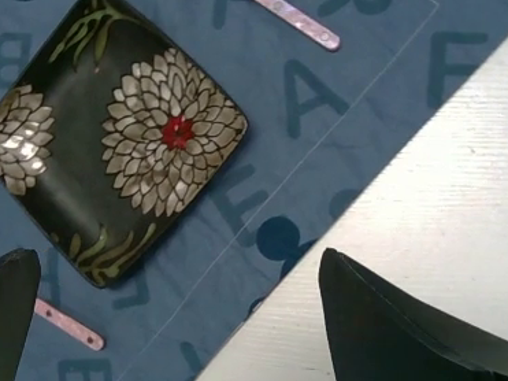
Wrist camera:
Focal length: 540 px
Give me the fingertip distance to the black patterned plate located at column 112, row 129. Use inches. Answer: ~13.0in
